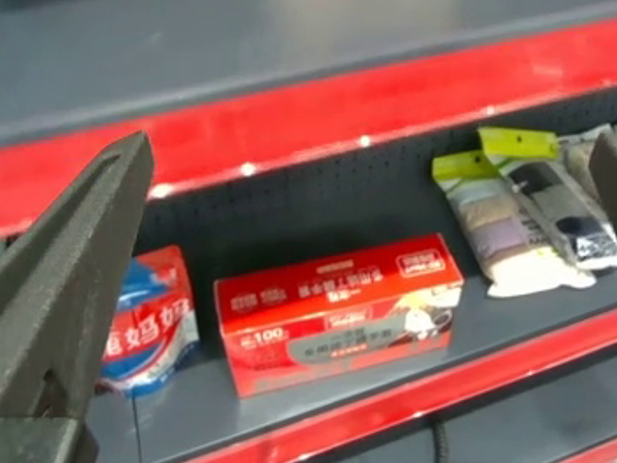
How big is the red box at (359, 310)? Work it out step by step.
Real size ≈ 23.0 cm
Opposite edges: (223, 340), (460, 289)
Size in pixels = √((460 - 223)² + (340 - 289)²) = 242 px
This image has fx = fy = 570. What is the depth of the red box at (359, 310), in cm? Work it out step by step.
Depth = focal length · real size / size in pixels = 570 · 23.0 / 242 = 54.2 cm
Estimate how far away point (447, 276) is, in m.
0.556
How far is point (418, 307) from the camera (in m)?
0.560
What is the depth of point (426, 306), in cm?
56.1
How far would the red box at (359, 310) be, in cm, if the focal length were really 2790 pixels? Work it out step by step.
Depth = focal length · real size / size in pixels = 2790 · 23.0 / 242 = 265.2 cm
